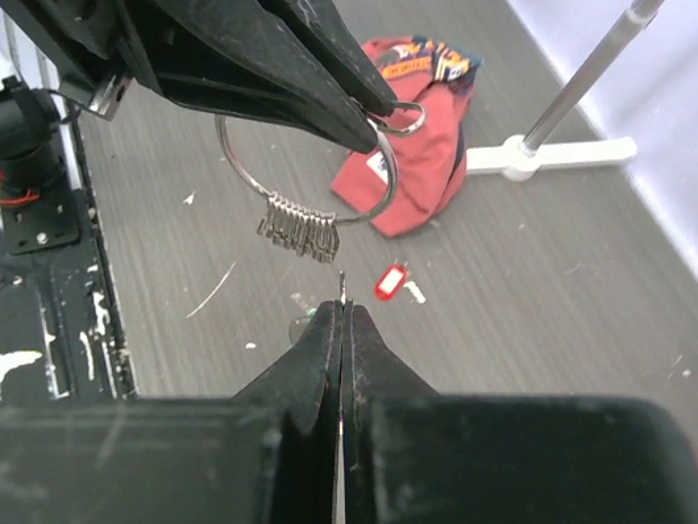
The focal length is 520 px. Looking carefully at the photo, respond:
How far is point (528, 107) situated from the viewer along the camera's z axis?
2.547 ft

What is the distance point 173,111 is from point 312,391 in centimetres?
64.2

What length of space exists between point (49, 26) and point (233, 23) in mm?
44

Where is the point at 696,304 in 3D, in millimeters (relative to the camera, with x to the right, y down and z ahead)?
(454, 56, 670)

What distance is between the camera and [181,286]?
550mm

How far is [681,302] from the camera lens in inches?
26.27

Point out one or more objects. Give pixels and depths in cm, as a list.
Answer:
- red-tagged key (390, 282): 59.5 cm

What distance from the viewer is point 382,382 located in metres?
0.09

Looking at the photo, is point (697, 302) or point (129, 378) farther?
point (697, 302)

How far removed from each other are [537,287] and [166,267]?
1.433ft

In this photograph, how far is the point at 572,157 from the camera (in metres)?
0.71

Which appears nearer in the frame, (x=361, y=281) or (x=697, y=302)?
(x=361, y=281)

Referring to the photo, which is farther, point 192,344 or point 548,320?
point 548,320

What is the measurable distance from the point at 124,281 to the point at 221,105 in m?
0.41

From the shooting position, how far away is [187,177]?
0.61m

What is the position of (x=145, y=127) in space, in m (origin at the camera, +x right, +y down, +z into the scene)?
(-0.251, -0.166, 0.631)

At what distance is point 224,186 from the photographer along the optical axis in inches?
24.18

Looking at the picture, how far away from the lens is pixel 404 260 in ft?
2.02
